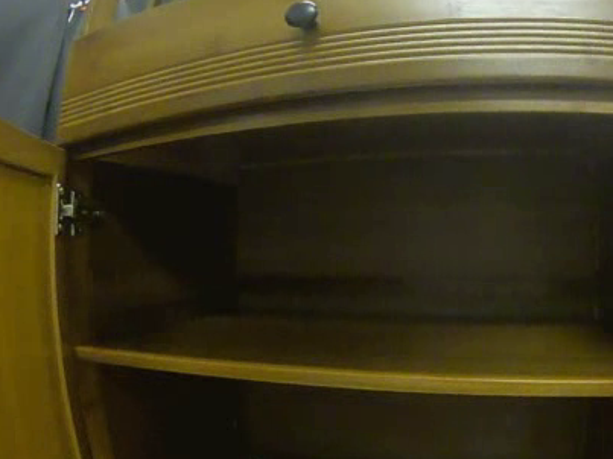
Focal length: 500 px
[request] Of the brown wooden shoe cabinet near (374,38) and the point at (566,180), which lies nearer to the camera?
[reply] The brown wooden shoe cabinet near (374,38).
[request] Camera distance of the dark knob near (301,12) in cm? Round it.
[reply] 34 centimeters.
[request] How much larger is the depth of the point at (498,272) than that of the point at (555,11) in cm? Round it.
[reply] 33 centimeters.
